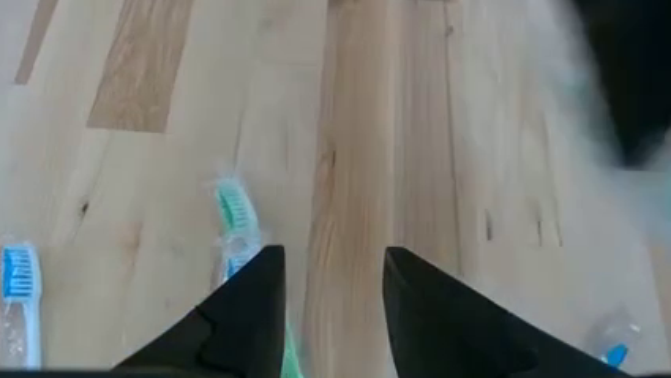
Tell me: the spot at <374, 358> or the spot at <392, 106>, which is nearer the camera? Of the spot at <374, 358> and the spot at <392, 106>, the shallower in depth is the spot at <374, 358>.
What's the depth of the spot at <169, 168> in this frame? The scene depth at the spot at <169, 168> is 27.6 cm.
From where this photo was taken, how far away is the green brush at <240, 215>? The green brush at <240, 215> lies at roughly 26.6 cm from the camera.
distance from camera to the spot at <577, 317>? The picture puts the spot at <577, 317> at a depth of 26.3 cm.
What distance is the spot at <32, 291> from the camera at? As far as I can tell, the spot at <32, 291> is 23.4 cm from the camera.
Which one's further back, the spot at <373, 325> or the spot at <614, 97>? Comparing the spot at <373, 325> with the spot at <614, 97>, the object at greater depth is the spot at <373, 325>.
